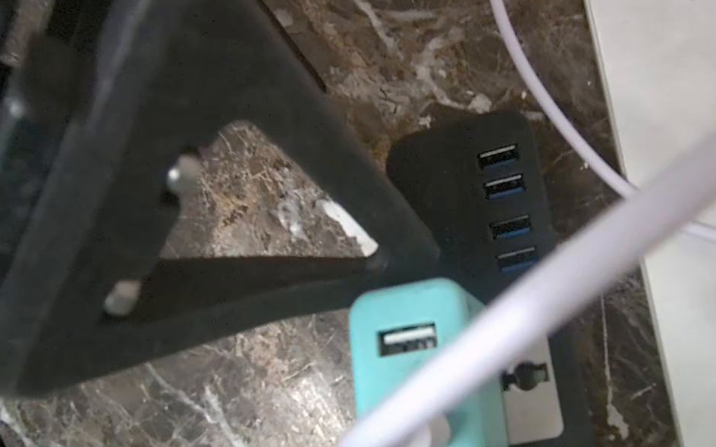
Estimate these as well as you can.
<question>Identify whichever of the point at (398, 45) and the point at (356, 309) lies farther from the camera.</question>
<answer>point at (398, 45)</answer>
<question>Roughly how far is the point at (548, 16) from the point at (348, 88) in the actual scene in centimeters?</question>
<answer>8.3</answer>
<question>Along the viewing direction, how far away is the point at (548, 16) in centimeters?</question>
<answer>19.5</answer>
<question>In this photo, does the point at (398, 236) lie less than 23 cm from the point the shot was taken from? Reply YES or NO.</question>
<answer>YES</answer>
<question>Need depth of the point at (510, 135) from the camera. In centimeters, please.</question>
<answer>15.6</answer>
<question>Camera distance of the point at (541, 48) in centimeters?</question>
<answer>19.2</answer>
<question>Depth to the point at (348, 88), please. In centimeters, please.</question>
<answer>22.2</answer>
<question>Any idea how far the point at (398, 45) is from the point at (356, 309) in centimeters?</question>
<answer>13.6</answer>
